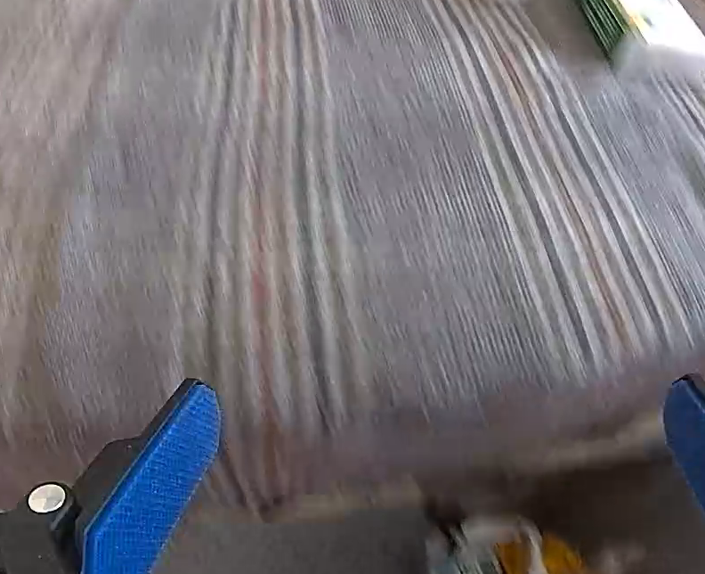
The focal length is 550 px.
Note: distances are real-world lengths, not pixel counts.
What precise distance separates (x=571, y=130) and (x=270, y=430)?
0.185m

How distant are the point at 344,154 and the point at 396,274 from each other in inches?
2.32

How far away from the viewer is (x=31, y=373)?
161 mm

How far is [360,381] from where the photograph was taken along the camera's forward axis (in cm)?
16.8

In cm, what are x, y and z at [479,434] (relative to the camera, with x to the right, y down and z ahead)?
(4.0, 4.9, 17.2)

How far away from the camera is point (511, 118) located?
23.4cm

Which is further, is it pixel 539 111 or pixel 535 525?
pixel 535 525

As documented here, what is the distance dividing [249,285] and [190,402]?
0.257 feet

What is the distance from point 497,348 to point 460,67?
0.150 meters

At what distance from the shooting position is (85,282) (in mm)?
180

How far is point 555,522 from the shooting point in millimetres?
419

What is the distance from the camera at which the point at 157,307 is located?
177 millimetres

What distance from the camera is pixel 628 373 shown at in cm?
17.8

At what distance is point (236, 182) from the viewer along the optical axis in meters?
0.206

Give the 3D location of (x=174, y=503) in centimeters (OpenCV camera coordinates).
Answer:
(-3.6, 4.2, 9.7)

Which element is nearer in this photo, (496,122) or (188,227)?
(188,227)

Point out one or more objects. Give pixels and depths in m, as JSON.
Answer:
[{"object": "white-and-green box", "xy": [632, 11], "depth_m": 0.259}, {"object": "dark bin", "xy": [668, 554], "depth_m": 0.320}, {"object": "plaid-covered table", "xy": [285, 189], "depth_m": 0.205}]

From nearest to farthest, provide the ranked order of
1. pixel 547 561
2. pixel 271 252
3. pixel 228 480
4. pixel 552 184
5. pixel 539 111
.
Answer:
pixel 228 480 → pixel 271 252 → pixel 552 184 → pixel 539 111 → pixel 547 561
